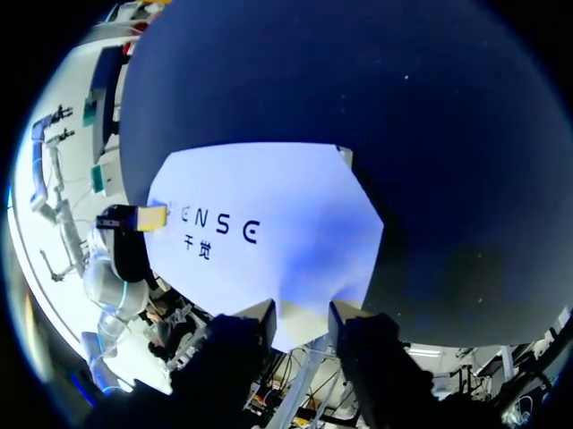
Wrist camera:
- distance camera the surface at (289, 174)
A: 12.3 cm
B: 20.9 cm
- A
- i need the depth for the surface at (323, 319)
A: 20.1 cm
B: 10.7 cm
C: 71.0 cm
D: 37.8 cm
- B
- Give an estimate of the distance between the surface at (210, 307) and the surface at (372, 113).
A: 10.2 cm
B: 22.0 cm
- B
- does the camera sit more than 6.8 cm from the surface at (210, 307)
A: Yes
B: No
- A
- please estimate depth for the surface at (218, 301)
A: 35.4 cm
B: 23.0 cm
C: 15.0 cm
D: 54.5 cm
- C
